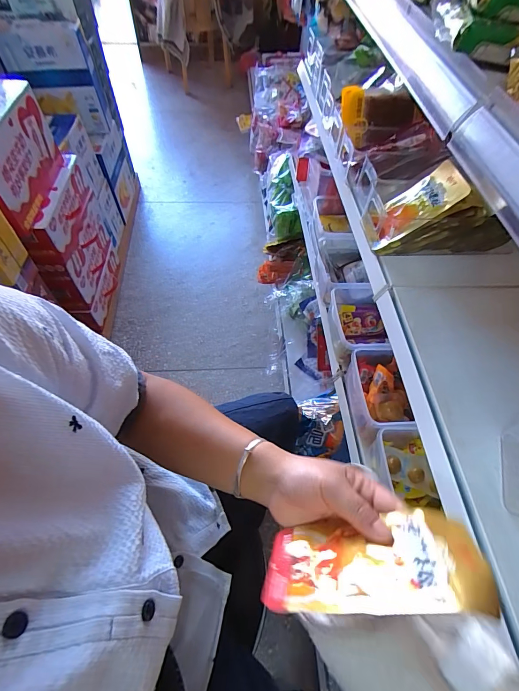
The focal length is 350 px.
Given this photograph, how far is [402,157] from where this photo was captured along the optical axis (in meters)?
0.643

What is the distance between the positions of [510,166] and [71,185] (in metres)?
1.136

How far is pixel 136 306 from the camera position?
1422 millimetres

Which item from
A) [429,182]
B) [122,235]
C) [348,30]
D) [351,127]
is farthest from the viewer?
[122,235]

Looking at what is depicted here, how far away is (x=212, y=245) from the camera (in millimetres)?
1665

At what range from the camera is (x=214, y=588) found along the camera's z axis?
40.5cm

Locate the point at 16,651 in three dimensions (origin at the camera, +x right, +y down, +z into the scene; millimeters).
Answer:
(-122, 154, 175)

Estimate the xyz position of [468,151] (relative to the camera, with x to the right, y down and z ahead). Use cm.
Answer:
(19.6, -18.2, 32.6)

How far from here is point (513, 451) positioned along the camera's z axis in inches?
15.46

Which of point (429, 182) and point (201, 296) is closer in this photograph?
point (429, 182)

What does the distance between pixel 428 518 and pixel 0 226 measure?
0.878 metres

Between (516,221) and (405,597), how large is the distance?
288mm

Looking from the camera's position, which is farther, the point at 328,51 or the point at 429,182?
the point at 328,51

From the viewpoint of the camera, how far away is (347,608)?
0.735 feet

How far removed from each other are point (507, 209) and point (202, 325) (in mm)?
1159

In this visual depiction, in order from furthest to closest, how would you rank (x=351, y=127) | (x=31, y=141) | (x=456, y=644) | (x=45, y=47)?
1. (x=45, y=47)
2. (x=31, y=141)
3. (x=351, y=127)
4. (x=456, y=644)

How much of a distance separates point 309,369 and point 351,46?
0.880 metres

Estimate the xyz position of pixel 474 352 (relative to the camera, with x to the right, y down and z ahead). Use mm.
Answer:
(296, 9, 481)

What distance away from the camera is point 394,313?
0.515 m

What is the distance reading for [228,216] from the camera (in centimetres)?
182.6

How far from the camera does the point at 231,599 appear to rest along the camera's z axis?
0.460m

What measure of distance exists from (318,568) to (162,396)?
0.736ft
